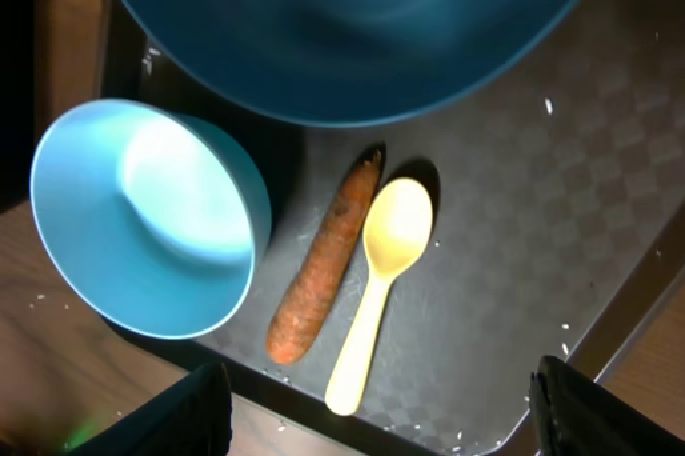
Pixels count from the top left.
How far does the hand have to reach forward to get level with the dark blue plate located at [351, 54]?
0.144 metres.
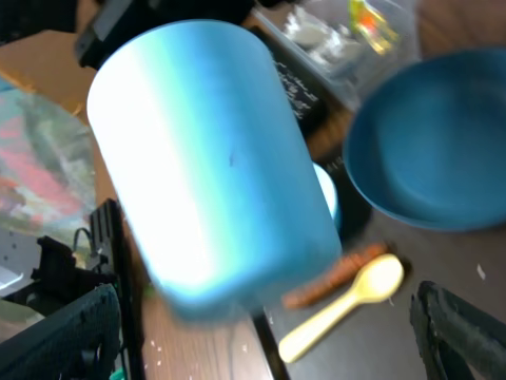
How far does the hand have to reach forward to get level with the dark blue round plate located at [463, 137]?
0.284 metres.
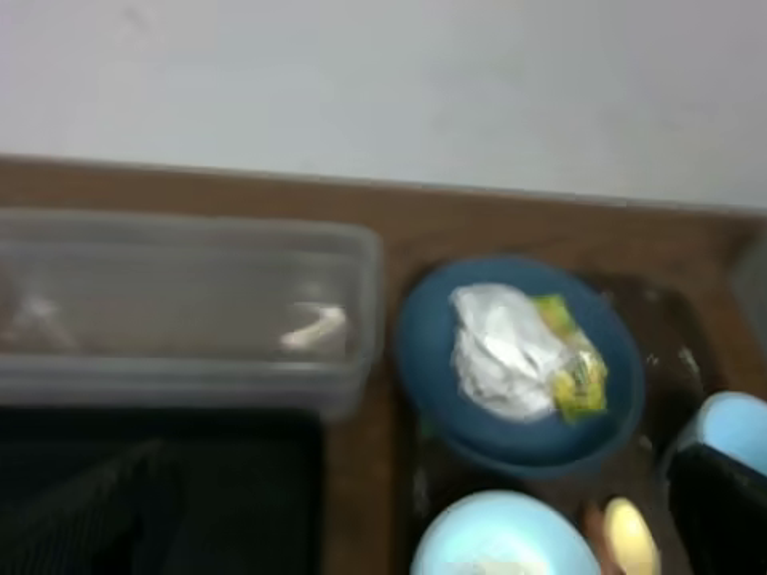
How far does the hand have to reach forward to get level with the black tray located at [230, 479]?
0.204 metres.
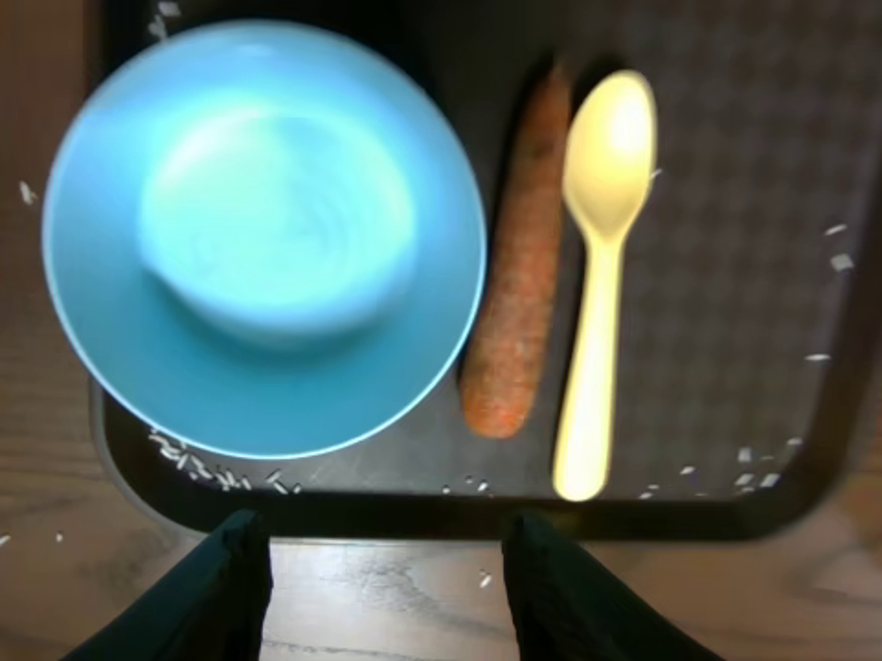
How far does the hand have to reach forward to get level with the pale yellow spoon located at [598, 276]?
0.129 metres.
